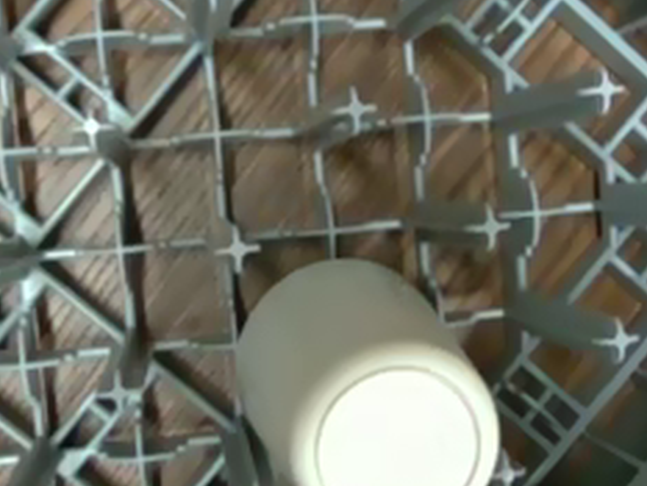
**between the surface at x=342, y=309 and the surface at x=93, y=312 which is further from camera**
the surface at x=93, y=312

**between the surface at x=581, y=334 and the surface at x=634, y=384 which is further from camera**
the surface at x=634, y=384

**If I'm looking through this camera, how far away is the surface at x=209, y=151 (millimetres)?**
around 344 mm

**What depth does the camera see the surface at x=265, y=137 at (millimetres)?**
around 340 mm

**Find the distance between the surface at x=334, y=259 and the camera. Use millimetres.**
around 319 mm

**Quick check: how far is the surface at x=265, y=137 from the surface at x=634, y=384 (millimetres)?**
around 173 mm

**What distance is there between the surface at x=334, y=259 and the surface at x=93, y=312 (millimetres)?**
around 92 mm

